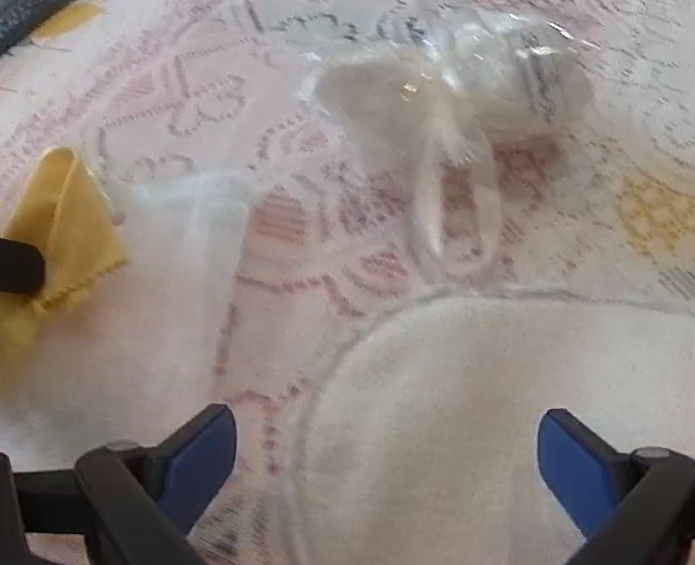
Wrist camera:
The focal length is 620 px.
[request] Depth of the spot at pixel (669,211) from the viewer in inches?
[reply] 9 inches.
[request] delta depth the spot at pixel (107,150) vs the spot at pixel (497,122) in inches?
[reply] 3 inches.
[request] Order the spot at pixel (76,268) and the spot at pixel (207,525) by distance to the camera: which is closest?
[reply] The spot at pixel (207,525).
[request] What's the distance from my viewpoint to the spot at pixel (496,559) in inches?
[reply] 6 inches.
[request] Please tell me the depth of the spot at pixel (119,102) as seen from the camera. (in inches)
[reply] 13 inches.
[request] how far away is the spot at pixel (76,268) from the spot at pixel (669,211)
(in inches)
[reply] 9 inches.
